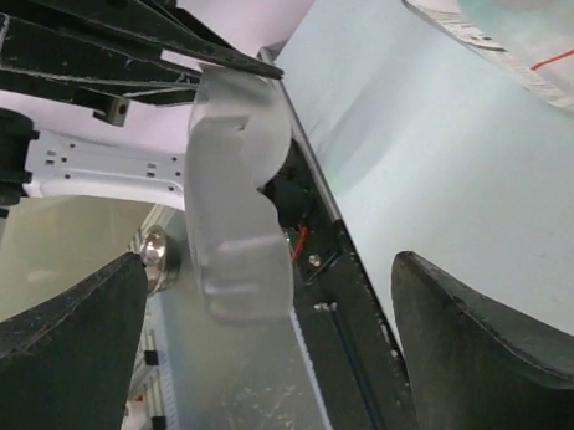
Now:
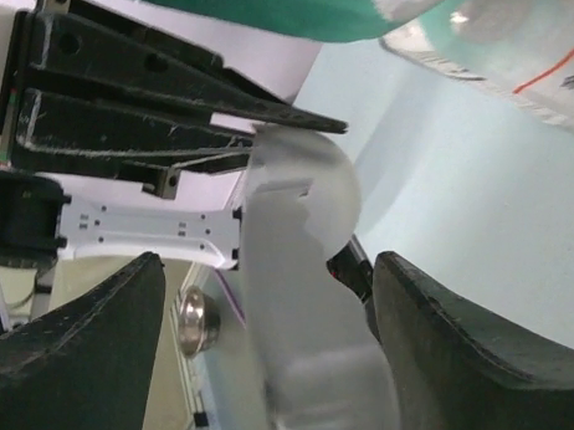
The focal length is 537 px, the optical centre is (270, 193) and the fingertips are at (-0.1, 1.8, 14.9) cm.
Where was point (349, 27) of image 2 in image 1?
out of view
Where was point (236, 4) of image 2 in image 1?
out of view
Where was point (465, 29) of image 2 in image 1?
out of view
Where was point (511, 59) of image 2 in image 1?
[538, 32]
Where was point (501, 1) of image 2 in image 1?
out of view
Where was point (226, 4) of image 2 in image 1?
out of view
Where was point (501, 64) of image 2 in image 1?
[527, 36]
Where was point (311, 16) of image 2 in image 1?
out of view
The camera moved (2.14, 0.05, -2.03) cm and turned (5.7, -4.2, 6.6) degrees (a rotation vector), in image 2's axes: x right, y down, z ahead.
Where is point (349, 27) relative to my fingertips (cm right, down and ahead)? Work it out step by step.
In image 1: out of view, so can't triangulate
Depth by eye ≈ 29.4 cm
Right of the camera = (x - centre x) × depth / focal length = (349 - 270) × 29.4 / 537 = 4.3 cm
Down from the camera = (y - centre y) × depth / focal length = (27 - 193) × 29.4 / 537 = -9.1 cm
Offset = (right, down, depth) - fingertips = (4.3, -9.1, 29.4) - (-0.1, 1.8, 14.9) = (4.4, -10.9, 14.5) cm
Between the fingers? no
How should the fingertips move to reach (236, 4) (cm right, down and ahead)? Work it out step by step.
In image 1: out of view, so can't triangulate
Depth by eye ≈ 29.0 cm
Right of the camera = (x - centre x) × depth / focal length = (236 - 270) × 29.0 / 537 = -1.8 cm
Down from the camera = (y - centre y) × depth / focal length = (4 - 193) × 29.0 / 537 = -10.2 cm
Offset = (right, down, depth) - fingertips = (-1.8, -10.2, 29.0) - (-0.1, 1.8, 14.9) = (-1.7, -12.0, 14.1) cm
Between the fingers? no
